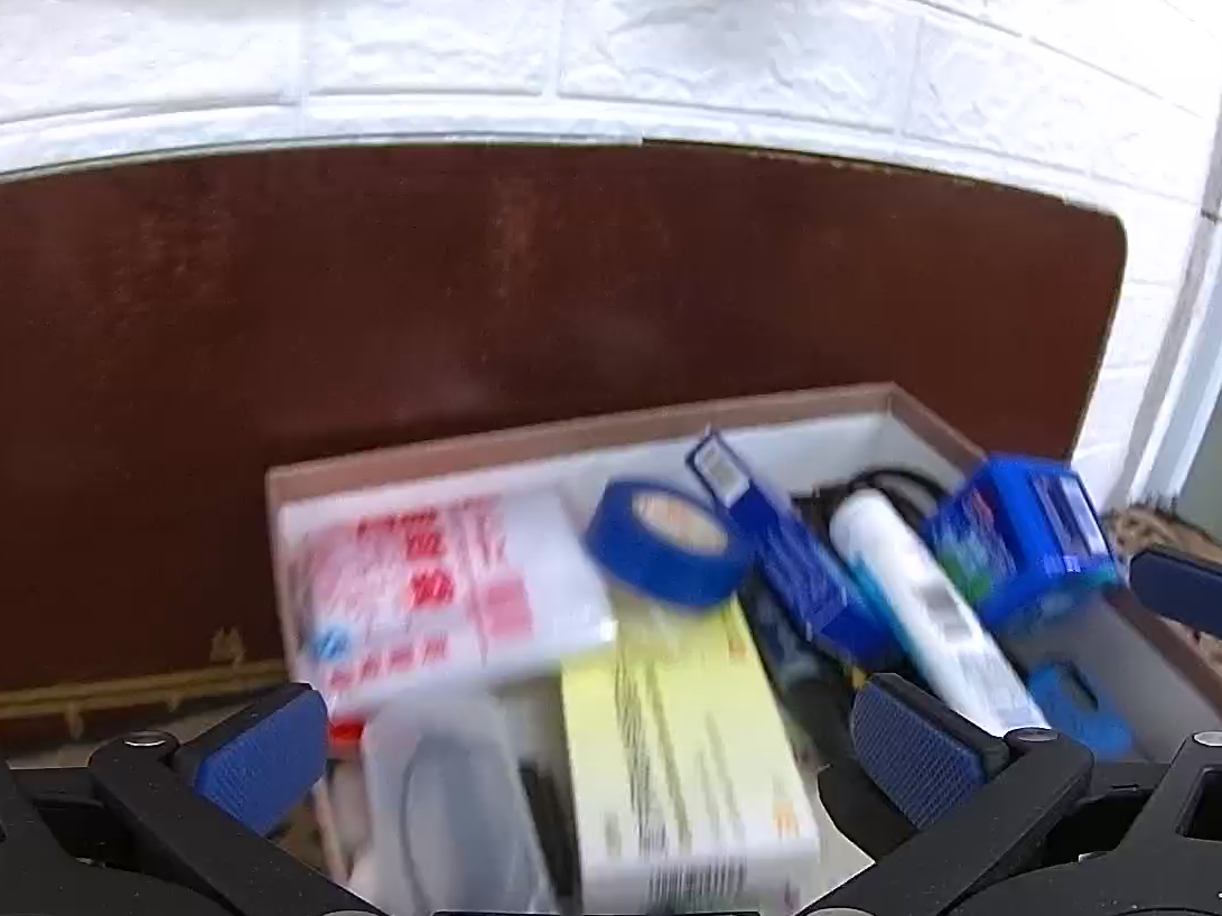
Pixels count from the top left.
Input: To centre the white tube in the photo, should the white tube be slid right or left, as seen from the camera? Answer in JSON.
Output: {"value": "left"}
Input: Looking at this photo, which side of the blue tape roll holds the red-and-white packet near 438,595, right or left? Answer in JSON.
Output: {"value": "left"}
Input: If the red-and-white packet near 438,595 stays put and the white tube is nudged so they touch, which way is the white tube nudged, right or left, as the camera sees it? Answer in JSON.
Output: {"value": "left"}
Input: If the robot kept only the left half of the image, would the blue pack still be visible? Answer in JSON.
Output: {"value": "no"}
